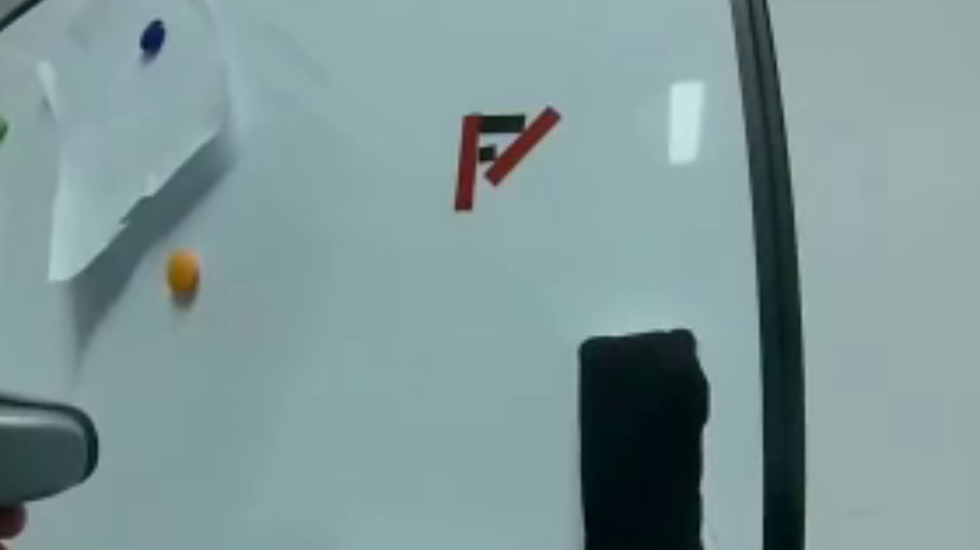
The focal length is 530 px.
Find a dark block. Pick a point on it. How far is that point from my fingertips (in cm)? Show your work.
Where the fingertips would meet: at (529, 537), depth ≈ 10.7 cm
Dark block: at (638, 453), depth ≈ 24.7 cm
Forward = object depth - fingertip depth = 24.7 - 10.7 = 14.0 cm
Right of the fingertips ≈ 4.4 cm
Down from the fingertips ≈ 2.6 cm
Straight-line distance = sqrt(forward^2 + right^2 + down^2) = sqrt(14.0^2 + 4.4^2 + 2.6^2) = 14.9 cm
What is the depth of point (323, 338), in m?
0.29
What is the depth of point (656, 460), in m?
0.25
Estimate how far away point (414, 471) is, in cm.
27.0
